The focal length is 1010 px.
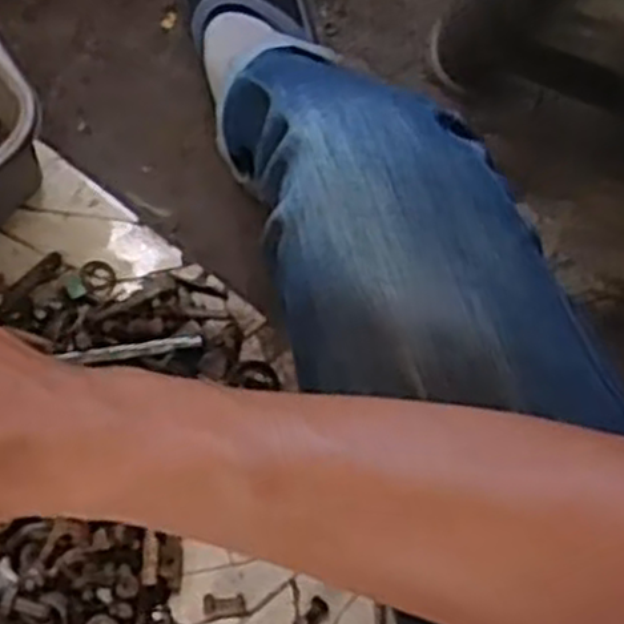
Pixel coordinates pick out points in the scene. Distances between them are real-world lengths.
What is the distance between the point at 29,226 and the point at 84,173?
0.062 meters

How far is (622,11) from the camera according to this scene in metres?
0.846

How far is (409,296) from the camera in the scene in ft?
1.214

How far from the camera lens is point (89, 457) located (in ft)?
1.099

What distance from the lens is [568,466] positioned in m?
0.324

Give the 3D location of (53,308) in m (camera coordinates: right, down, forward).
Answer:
(-0.200, -0.005, 0.785)

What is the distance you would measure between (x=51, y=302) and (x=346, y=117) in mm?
457

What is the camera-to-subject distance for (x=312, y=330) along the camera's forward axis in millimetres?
390

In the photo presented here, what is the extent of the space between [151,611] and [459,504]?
1.486 feet

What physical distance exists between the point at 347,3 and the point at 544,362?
1.882ft

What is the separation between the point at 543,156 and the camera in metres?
0.787

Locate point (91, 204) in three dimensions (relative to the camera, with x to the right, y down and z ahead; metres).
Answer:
(-0.183, -0.090, 0.827)

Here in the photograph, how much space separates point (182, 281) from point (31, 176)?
15.8cm

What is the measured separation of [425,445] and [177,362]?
1.451 feet

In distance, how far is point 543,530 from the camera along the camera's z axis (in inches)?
12.43

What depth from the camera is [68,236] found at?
0.821 metres

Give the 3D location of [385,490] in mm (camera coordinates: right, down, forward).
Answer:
(23, 54, 321)

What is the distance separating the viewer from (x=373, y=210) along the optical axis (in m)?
0.373
